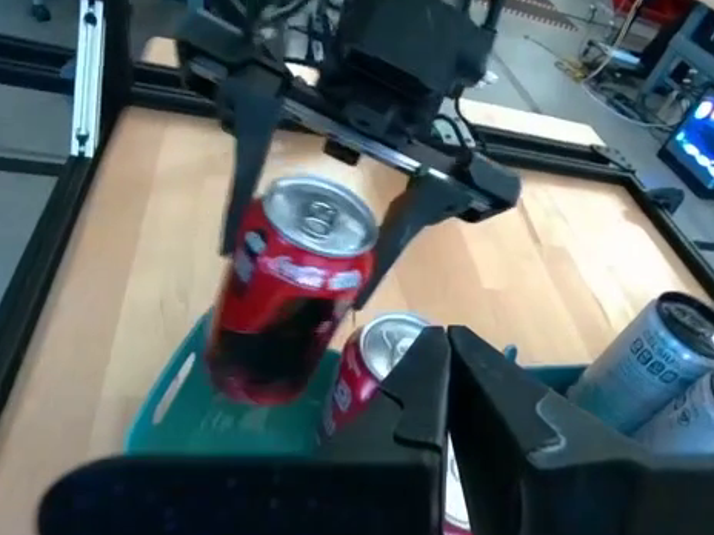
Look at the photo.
Q1. Say the depth of the surface at (645,428). Report lengths in millimetres. Answer in JSON.
A1. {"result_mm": 311}

Q2. Say the depth of the surface at (636,83). Report lengths in millimetres. Answer in JSON.
A2. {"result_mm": 3753}

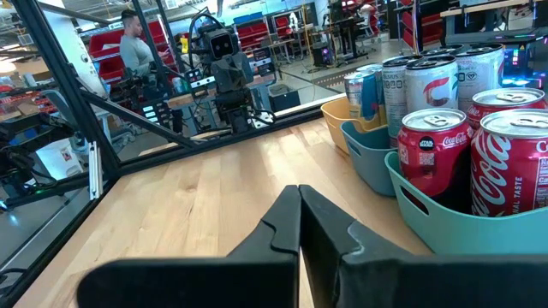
Q3. Say the depth of the surface at (124,184). Report lengths in millimetres. Answer in JSON.
A3. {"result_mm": 734}

Q4. Say the depth of the surface at (378,32). Report lengths in millimetres. Answer in JSON.
A4. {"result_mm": 4323}

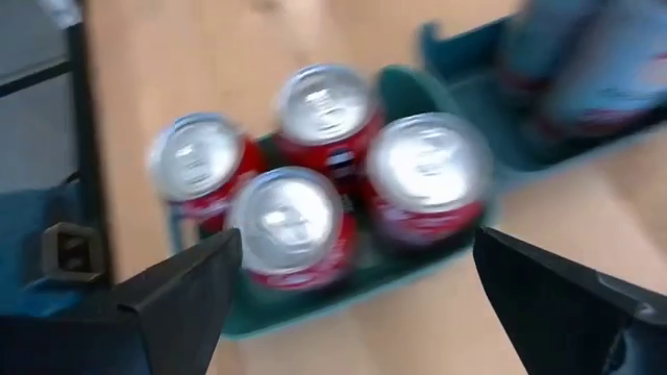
Q5. Say the depth of the surface at (107,163). Report lengths in millimetres. Answer in JSON.
A5. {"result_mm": 348}

Q6. Say the depth of the surface at (298,57). Report lengths in millimetres. Answer in JSON.
A6. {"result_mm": 358}

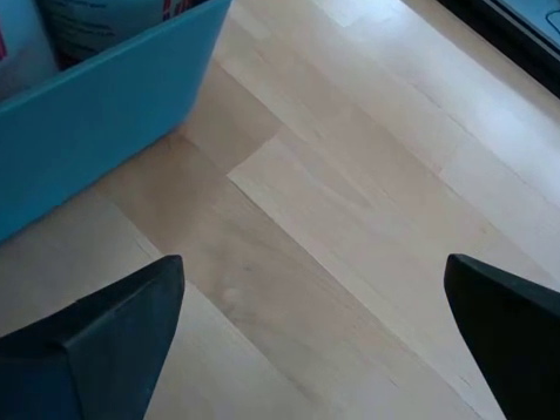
Q7. Say the depth of the surface at (547,228). Report lengths in millimetres. Answer in JSON.
A7. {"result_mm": 228}

Q8. Say the depth of the surface at (548,63). Report lengths in millimetres. Answer in JSON.
A8. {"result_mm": 283}

